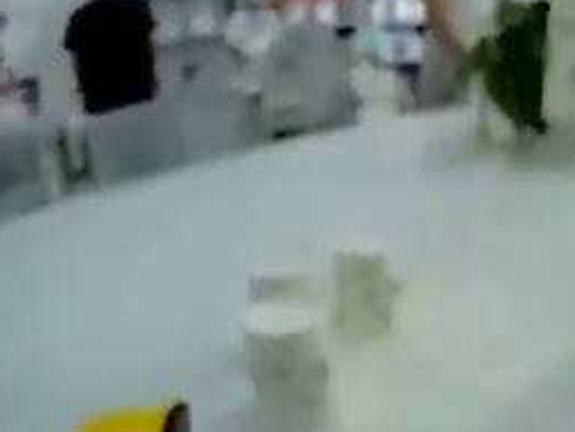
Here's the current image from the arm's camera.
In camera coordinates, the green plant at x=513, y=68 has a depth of 77.1 cm.
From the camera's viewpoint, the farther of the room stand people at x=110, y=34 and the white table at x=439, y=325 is the room stand people.
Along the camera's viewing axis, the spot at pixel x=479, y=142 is 100.4 cm out.
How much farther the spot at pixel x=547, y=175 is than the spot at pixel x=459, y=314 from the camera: 31.9 cm.
